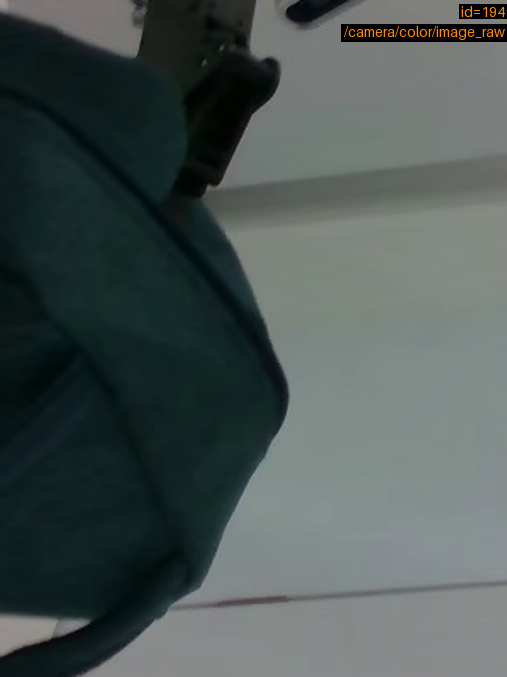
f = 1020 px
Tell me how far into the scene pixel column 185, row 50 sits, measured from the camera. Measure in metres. 0.363
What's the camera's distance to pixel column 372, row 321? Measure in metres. 0.902
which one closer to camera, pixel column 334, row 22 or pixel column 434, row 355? pixel column 434, row 355
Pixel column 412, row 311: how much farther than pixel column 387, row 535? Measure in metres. 0.278
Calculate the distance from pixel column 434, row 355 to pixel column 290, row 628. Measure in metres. 0.316
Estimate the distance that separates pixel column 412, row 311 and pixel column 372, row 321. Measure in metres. 0.039
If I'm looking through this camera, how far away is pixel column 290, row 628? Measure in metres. 0.576
